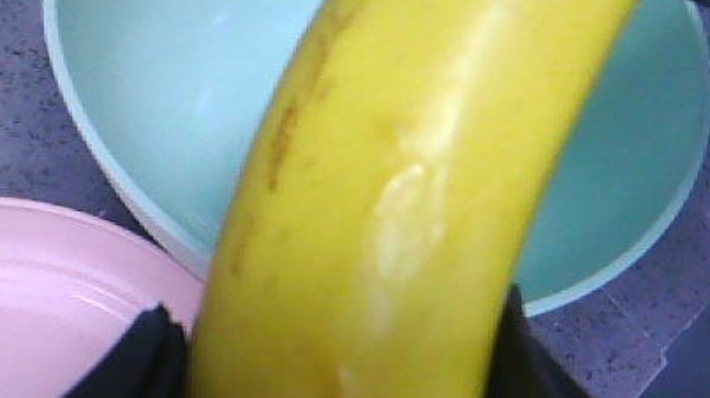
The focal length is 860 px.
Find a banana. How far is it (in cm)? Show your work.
Position in the image: (441, 74)
Opposite edges: (249, 160), (518, 250)
Size in the image = √((518 - 249)² + (250 - 160)²) = 284 px
Physical size ≈ 3.5 cm
Distance = focal length · physical size / size in the image = 860 · 3.5 / 284 = 10.6 cm
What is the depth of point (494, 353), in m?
0.113
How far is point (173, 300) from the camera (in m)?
0.276
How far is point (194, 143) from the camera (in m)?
0.307
